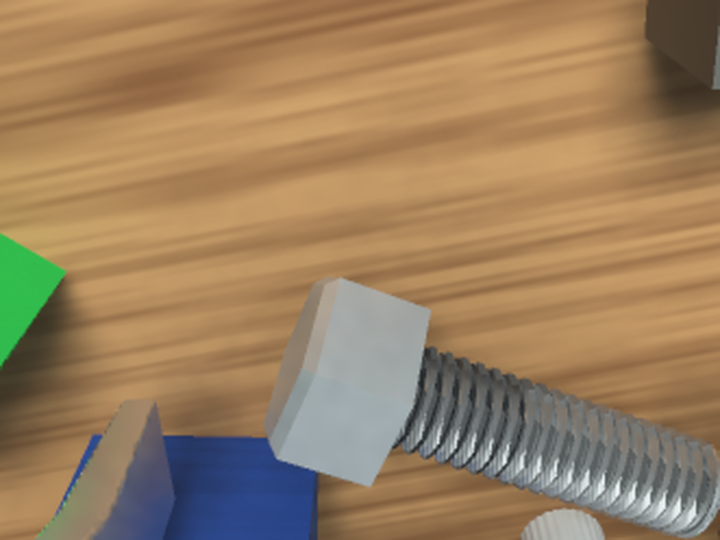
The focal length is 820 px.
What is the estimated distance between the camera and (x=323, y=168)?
0.472 ft

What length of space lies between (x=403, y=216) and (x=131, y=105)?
0.164 feet

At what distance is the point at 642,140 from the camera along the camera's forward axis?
140mm

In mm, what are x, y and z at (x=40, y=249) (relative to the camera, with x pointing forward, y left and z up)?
(152, 57, 4)

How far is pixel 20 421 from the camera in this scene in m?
0.171

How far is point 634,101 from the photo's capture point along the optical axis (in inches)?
5.38

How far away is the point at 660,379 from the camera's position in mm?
164

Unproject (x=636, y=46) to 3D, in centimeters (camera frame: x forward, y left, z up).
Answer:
(13.2, -4.6, 3.7)

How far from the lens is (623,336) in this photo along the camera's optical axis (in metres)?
0.159

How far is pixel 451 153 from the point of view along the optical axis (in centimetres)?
14.2

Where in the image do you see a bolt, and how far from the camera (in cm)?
(470,419), 14.0 cm

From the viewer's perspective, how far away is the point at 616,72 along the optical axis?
135 millimetres
